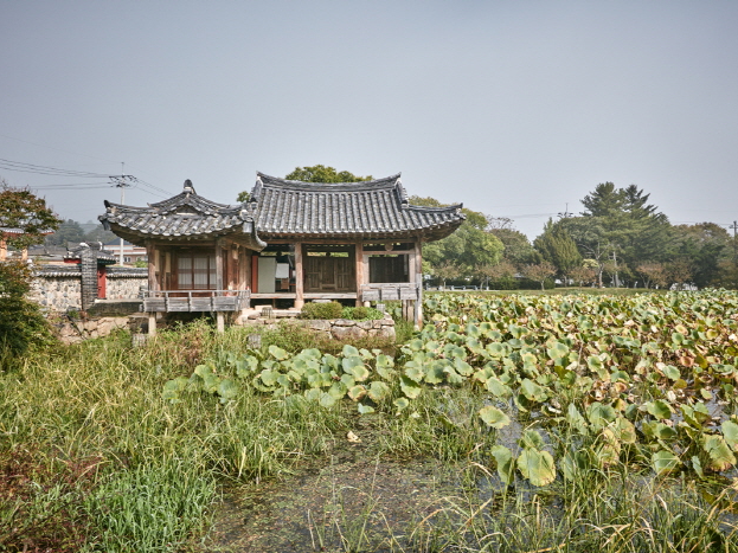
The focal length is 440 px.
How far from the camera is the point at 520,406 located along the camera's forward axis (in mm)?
4976

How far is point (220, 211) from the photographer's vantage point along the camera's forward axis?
431 inches

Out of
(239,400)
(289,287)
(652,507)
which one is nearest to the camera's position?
(652,507)

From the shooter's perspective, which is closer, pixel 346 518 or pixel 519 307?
pixel 346 518

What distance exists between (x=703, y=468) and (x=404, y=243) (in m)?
10.6

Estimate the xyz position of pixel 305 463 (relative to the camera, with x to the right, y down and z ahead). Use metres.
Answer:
(-0.61, 1.79, 4.28)

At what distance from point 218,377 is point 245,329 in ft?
13.0

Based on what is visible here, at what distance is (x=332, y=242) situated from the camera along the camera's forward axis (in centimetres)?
1325

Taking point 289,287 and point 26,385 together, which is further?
point 289,287

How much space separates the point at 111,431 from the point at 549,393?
181 inches

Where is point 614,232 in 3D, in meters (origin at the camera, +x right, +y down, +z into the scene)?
(23.34, -4.17, 41.54)

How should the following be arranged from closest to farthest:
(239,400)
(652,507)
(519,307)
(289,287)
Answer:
(652,507)
(239,400)
(519,307)
(289,287)

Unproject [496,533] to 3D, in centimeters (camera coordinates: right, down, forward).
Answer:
(77, 155, 265)

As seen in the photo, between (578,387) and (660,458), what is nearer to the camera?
(660,458)

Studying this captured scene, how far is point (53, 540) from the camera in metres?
2.59

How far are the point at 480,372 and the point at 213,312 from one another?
24.1 feet

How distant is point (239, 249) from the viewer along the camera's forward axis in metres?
12.8

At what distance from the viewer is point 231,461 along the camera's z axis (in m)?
4.14

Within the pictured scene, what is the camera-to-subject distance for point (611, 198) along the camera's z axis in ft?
162

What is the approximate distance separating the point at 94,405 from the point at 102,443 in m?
0.72

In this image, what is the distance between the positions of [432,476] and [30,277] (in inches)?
270

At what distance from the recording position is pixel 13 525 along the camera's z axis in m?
2.70

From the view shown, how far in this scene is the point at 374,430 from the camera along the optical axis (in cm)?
513
